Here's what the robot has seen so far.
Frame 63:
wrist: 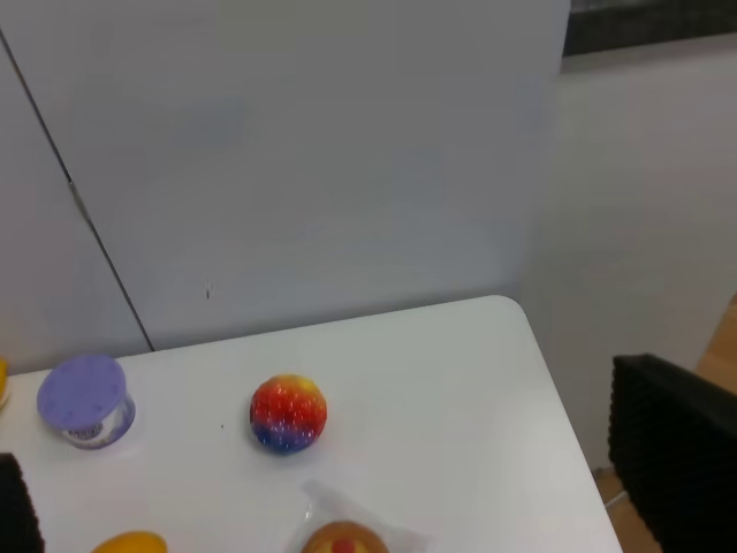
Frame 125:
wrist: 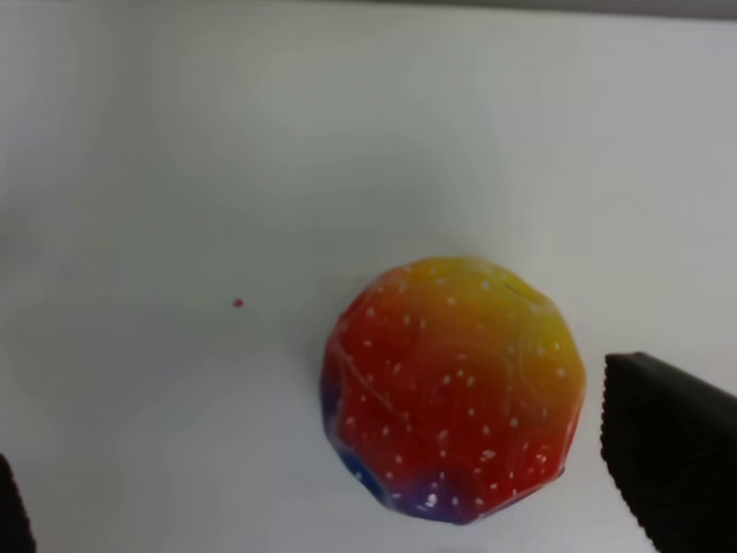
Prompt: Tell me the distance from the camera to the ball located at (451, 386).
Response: 0.145 meters

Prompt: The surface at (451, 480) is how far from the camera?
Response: 0.147 meters

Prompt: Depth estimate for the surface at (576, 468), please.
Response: 0.198 meters

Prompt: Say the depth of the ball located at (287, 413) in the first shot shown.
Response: 0.586 meters

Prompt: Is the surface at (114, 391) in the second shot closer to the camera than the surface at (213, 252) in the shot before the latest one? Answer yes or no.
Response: yes

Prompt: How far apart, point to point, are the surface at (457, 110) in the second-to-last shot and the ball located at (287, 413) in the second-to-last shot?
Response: 0.284 meters

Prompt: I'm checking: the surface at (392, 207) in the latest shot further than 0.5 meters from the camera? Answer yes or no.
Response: no

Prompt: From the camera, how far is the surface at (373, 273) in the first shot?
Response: 0.678 meters

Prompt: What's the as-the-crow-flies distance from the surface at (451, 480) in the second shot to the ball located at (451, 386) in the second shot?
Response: 0.020 meters

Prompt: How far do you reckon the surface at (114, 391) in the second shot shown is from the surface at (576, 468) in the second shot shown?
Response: 0.136 meters

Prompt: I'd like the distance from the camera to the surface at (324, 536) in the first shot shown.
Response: 0.532 meters

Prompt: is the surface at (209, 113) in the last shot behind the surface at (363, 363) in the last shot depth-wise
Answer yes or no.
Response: yes

